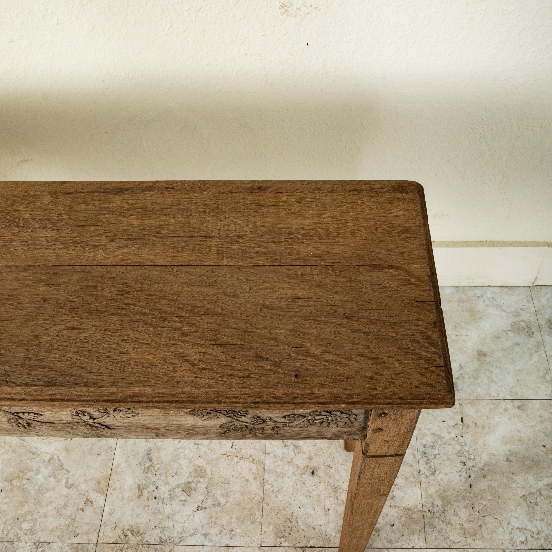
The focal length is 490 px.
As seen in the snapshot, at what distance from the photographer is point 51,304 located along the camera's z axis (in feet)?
2.74

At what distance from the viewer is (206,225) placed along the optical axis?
92 centimetres

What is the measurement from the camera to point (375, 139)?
128 cm

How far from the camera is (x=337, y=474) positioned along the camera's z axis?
1.44 m

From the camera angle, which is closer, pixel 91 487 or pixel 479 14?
pixel 479 14

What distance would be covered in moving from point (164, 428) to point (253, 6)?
0.85 m

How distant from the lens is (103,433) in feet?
2.89

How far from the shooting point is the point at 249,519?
137cm

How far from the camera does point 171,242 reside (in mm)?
899

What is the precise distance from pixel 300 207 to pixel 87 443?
106 centimetres

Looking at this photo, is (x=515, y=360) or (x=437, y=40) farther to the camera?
(x=515, y=360)

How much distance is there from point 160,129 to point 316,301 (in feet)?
2.35

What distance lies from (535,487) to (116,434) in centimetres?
118

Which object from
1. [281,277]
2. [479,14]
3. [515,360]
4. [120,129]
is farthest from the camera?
[515,360]

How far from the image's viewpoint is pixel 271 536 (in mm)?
1343

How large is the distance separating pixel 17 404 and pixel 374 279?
61cm

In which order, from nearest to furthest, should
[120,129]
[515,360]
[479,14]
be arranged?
1. [479,14]
2. [120,129]
3. [515,360]

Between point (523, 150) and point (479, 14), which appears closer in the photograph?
point (479, 14)

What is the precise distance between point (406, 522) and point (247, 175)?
107cm

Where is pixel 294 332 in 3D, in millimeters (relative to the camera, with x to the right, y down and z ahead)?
(29, 91, 797)

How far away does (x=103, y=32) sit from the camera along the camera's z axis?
1054 millimetres

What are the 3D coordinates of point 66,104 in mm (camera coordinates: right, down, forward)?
(-515, -422, 1203)

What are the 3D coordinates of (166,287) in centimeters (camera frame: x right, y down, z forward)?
(-19, 2, 85)
